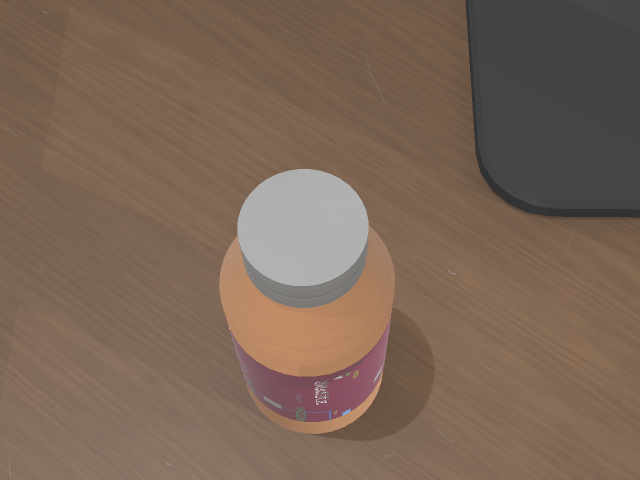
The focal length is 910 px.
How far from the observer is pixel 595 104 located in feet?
1.08

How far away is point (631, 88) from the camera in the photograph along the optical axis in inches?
13.06

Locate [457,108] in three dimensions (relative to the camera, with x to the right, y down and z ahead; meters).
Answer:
(0.052, -0.050, 0.341)

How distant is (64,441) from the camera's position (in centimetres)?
28.9

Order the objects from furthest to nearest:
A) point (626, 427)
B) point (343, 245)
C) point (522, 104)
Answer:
point (522, 104) > point (626, 427) > point (343, 245)

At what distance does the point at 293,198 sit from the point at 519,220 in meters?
0.14

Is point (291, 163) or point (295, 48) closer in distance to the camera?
point (291, 163)

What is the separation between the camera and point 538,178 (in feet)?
1.04

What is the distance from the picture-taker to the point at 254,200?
210mm

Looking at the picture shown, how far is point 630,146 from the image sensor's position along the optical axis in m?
0.32

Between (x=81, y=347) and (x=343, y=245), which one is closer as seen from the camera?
(x=343, y=245)

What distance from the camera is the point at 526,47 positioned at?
1.118 feet

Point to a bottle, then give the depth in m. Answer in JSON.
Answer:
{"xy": [308, 301], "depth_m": 0.208}

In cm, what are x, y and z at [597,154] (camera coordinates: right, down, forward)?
(9.8, -3.0, 32.0)

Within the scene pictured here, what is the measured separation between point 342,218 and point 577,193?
0.445ft

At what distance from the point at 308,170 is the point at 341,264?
2.5 cm

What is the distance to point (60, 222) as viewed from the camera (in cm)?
32.3

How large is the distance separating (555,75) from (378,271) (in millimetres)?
149
